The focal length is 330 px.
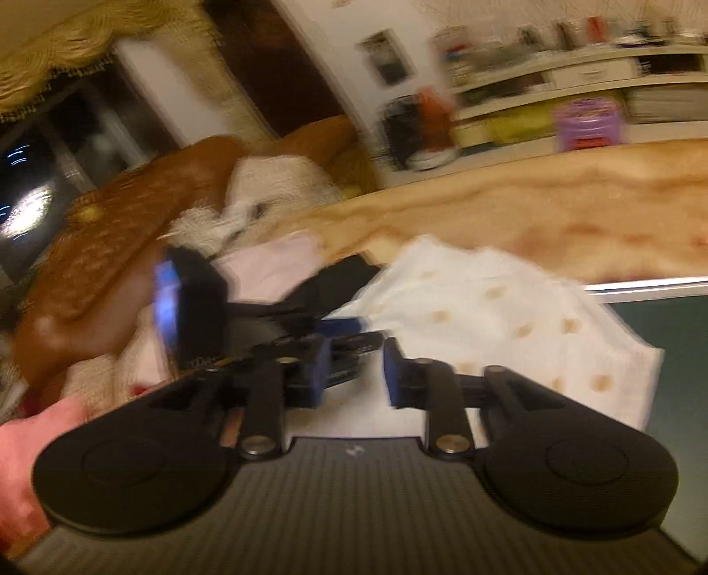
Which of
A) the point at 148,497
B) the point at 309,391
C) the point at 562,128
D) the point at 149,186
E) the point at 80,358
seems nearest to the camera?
the point at 148,497

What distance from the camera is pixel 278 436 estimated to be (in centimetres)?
5.9

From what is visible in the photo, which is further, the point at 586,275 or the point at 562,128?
the point at 562,128

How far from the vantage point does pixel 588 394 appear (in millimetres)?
162

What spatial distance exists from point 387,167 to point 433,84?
62.9cm

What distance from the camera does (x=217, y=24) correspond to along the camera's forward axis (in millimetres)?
1948

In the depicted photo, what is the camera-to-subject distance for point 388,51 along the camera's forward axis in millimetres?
1657

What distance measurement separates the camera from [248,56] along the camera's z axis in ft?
6.877

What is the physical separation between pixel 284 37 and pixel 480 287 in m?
2.459

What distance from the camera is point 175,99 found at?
1978 mm

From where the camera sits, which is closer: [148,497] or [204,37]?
[148,497]

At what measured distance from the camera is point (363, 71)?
1.835 metres

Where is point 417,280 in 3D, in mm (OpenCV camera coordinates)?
(61, -2, 339)

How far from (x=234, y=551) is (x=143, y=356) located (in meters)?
0.537

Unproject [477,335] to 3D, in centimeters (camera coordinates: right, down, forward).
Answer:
(9.5, 4.3, 24.9)

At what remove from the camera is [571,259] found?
272mm

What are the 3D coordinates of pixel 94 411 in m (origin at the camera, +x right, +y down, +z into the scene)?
(-0.814, 0.399, 0.716)

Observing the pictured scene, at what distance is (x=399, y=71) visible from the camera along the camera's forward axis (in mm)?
1722

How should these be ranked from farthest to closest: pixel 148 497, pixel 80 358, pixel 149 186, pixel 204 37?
pixel 204 37 → pixel 149 186 → pixel 80 358 → pixel 148 497

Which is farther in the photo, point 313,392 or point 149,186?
point 149,186

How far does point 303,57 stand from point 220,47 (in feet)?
2.804

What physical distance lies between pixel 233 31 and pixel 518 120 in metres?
2.262

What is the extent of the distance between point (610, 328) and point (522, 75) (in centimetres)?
161.8
